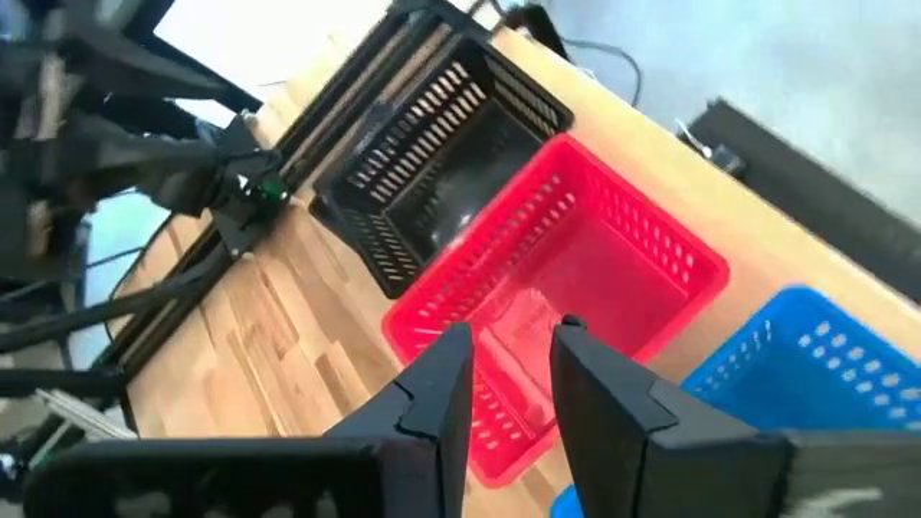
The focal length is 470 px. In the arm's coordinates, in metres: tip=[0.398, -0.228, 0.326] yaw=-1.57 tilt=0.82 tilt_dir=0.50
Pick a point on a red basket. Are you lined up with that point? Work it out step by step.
Red basket: pixel (576, 289)
Where the gripper would land if it went straight down: (665, 399)
Gap right in the image ≈ -0.028 m
Gap up in the image ≈ 0.059 m
Image right, in the arm's axes = (cos(yaw), sin(yaw)) = (cos(-1.57), sin(-1.57)) = (0.001, -1.000)
Image up, in the arm's axes = (-sin(yaw), cos(yaw)) = (1.000, 0.001)
Move = gap right * image right + gap up * image up = -0.028 * (0.001, -1.000) + 0.059 * (1.000, 0.001) = (0.059, 0.028) m
Goal = tip + move = (0.398, -0.228) + (0.059, 0.028) = (0.457, -0.200) m
Length of the move = sqrt(0.059^2 + 0.028^2) = 0.065 m
Lined up (within 0.02 m)? 0.065 >= 0.02, so no
